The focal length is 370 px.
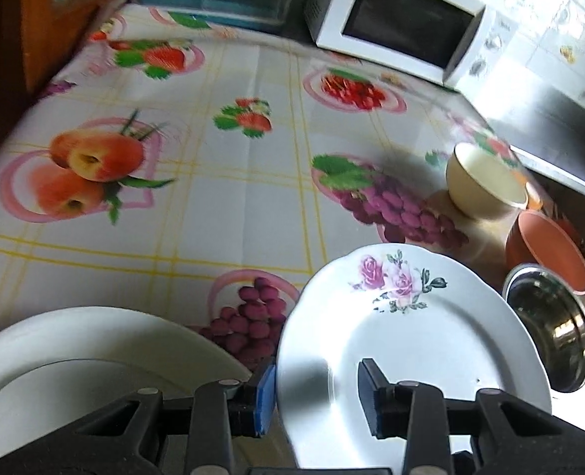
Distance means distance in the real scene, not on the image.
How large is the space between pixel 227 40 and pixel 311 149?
13.88 inches

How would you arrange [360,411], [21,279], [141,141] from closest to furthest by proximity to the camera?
[360,411]
[21,279]
[141,141]

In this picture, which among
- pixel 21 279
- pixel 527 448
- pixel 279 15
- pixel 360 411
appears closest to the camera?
pixel 527 448

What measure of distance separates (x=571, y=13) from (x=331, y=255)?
4.417ft

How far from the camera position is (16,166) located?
11.23 inches

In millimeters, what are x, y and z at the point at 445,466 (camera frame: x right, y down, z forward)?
(28, 42, 56)

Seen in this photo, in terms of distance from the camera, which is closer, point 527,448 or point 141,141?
point 527,448

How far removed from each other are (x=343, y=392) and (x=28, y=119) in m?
0.428

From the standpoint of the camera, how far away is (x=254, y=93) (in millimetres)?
478

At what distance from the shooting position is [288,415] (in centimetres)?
12.0

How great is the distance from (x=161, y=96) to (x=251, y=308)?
1.023 feet

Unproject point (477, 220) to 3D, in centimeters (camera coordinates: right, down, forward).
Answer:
(22.2, -2.4, 41.4)

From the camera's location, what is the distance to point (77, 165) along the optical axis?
1.021 ft

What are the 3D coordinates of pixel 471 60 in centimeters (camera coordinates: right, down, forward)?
(39.9, -42.0, 71.9)

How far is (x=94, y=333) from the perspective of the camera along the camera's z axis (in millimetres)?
183

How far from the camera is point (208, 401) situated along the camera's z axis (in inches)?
3.44

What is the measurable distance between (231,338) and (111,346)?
0.084 m

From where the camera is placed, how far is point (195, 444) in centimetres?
6.6

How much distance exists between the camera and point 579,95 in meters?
1.080

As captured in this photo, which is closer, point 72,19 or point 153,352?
point 153,352

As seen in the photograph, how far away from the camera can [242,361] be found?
9.11 inches

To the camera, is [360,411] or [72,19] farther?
[72,19]

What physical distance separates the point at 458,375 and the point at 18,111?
633mm
